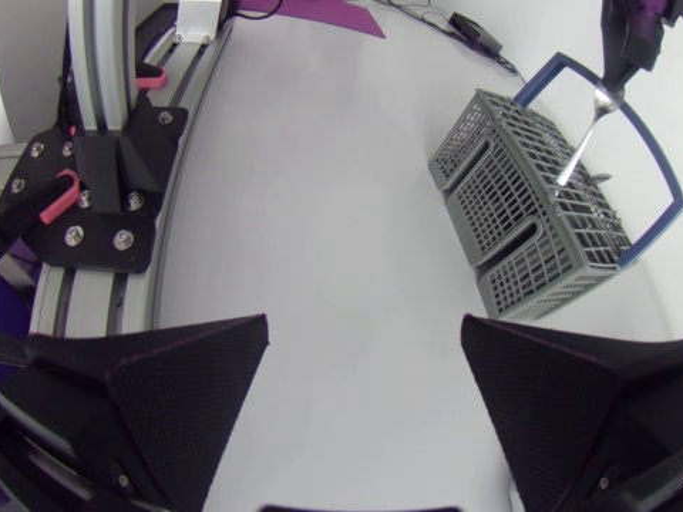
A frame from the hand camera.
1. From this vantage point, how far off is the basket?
About 23.4 cm
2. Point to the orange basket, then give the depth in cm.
No orange basket in view
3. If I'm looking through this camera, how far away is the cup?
Cup not found
